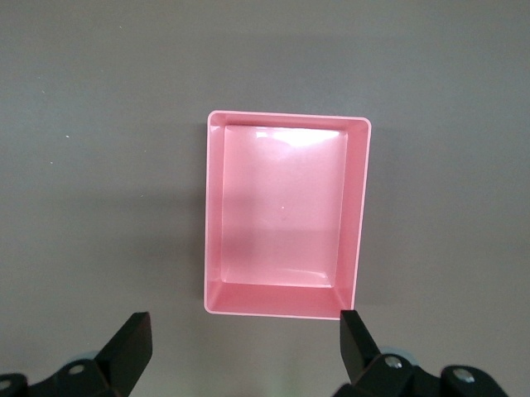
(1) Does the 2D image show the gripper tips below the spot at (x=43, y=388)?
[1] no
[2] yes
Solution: [1]
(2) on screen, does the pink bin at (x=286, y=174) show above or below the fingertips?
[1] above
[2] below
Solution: [1]
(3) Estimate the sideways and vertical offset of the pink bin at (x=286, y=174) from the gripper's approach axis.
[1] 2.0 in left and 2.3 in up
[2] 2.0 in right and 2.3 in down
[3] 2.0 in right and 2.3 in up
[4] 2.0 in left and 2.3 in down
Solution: [3]
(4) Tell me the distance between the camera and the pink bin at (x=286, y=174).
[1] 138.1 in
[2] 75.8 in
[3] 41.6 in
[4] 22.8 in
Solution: [4]
